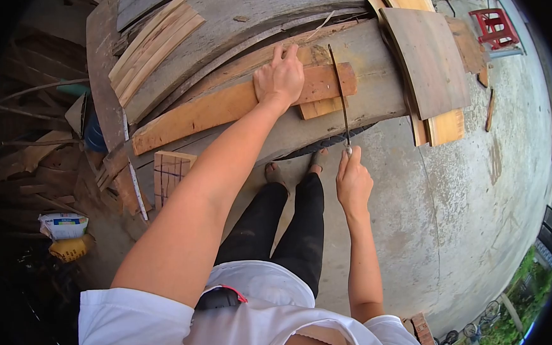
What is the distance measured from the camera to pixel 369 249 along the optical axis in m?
0.328

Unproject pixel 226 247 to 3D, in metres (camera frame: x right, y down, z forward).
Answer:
(-0.137, 0.208, 0.504)

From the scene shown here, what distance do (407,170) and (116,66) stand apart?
1545mm

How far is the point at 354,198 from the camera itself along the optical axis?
1.138 ft

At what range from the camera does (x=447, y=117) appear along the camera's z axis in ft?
1.193

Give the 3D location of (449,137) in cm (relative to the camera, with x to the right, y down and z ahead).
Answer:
(48.9, -10.5, 38.1)

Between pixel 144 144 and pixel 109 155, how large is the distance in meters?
0.245

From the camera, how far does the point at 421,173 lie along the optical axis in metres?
1.067

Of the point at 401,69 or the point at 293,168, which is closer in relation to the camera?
the point at 401,69

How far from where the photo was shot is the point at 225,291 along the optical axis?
18.2cm

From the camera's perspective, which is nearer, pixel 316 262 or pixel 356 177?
pixel 356 177

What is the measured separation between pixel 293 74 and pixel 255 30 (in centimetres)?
18.9

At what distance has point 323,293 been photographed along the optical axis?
4.959 ft

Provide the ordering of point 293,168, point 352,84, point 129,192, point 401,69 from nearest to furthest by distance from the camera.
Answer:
point 352,84 < point 401,69 < point 129,192 < point 293,168

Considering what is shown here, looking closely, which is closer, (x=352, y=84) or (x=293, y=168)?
(x=352, y=84)

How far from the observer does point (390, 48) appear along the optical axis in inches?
14.05

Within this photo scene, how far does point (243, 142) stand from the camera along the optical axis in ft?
0.750

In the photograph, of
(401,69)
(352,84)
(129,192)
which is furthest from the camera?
(129,192)

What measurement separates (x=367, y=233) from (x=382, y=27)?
49.6 cm

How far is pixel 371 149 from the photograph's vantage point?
1067 mm

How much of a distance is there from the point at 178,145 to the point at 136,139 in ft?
0.432

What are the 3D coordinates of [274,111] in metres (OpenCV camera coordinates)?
(-0.001, -0.096, 0.299)

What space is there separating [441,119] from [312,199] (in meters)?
0.550
